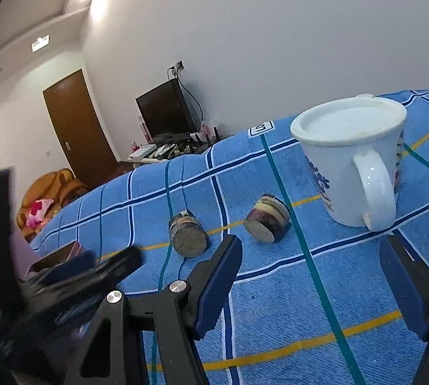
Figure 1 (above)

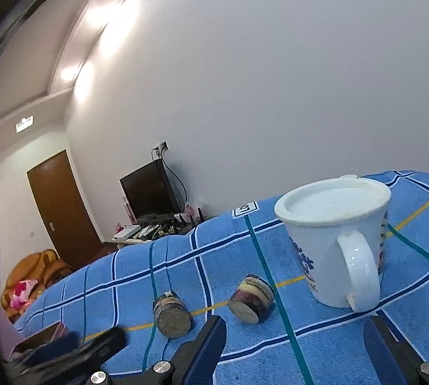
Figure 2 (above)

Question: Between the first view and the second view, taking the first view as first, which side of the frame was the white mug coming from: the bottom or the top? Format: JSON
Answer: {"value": "the top"}

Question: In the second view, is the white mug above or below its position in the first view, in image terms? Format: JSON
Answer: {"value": "below"}

